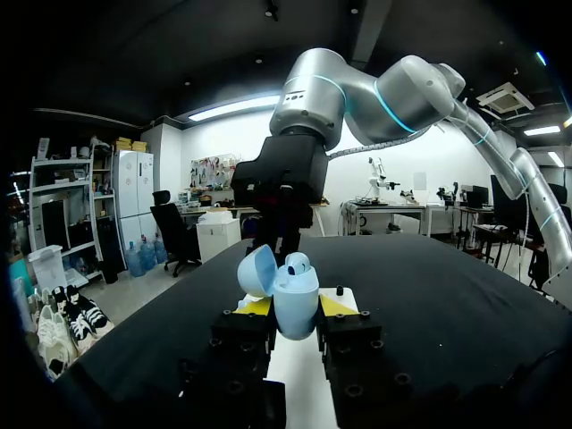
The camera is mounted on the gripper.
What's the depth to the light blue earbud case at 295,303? 0.10 m
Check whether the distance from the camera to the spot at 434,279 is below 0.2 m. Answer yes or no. No
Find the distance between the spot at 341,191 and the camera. 2.96 m
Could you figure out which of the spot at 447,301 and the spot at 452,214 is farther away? The spot at 452,214
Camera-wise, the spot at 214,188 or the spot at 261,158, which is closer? The spot at 261,158
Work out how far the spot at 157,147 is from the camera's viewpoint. 2.59 m
